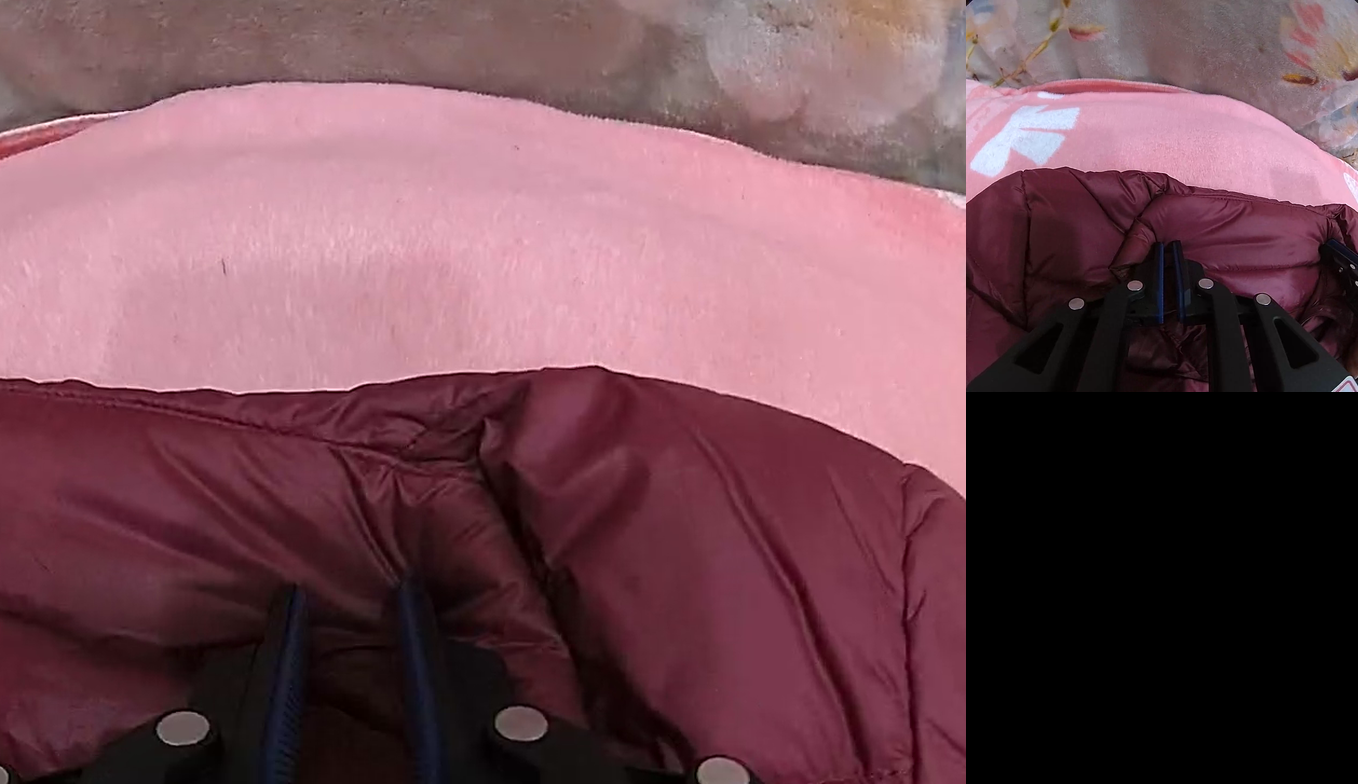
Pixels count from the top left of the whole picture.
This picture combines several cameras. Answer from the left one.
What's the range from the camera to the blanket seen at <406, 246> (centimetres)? 16.6 centimetres
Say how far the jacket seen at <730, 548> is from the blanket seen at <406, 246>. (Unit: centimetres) 10.8 centimetres
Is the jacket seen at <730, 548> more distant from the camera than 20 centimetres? nope
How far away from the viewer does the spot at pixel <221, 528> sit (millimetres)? 111 millimetres
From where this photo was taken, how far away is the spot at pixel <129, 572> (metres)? 0.104 metres
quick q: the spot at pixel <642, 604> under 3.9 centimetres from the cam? nope
